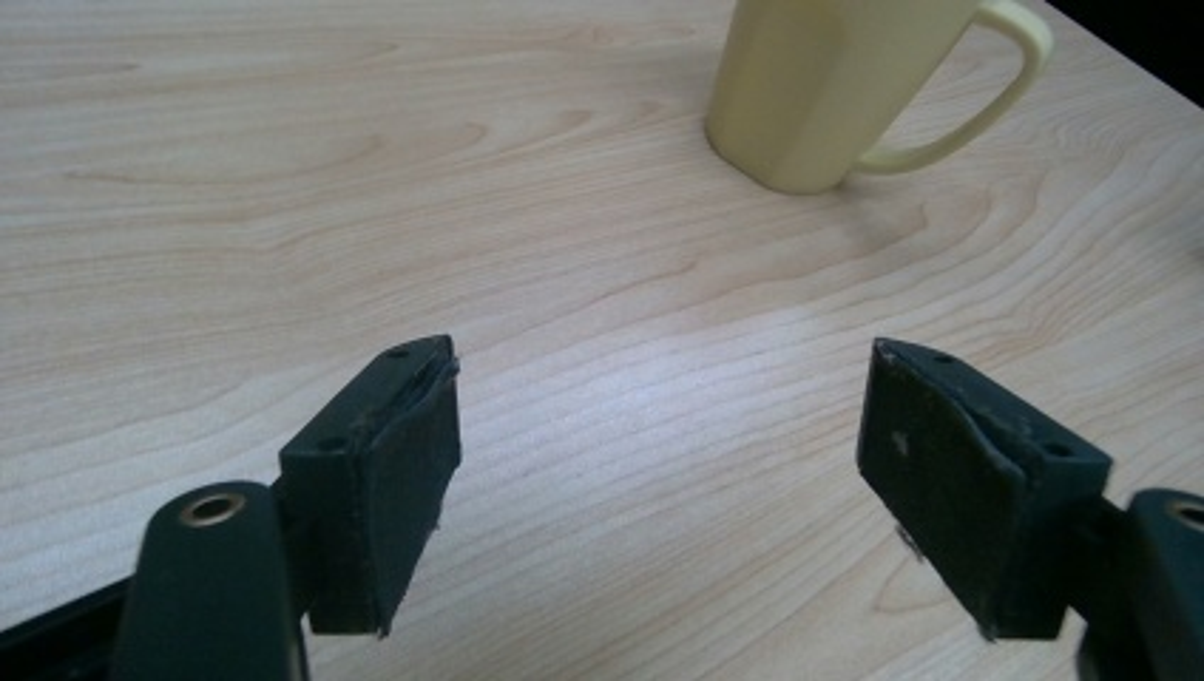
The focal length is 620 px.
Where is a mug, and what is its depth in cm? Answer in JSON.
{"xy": [830, 63], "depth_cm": 22.0}
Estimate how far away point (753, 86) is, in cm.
24.5
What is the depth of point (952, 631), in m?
0.175
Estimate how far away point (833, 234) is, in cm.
26.5
